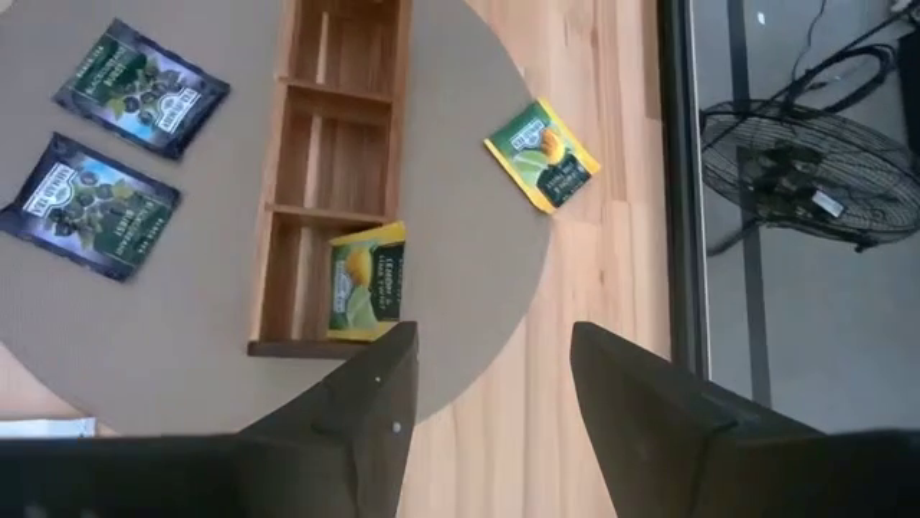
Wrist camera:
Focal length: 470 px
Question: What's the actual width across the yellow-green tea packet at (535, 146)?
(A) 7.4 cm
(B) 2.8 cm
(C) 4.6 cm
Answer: A

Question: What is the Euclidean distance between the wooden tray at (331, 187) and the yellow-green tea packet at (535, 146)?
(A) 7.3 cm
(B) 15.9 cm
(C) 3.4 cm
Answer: B

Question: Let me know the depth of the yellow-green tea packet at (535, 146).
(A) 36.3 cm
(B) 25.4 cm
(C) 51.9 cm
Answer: A

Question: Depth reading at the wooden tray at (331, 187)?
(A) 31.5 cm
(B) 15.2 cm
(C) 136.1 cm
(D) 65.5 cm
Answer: A

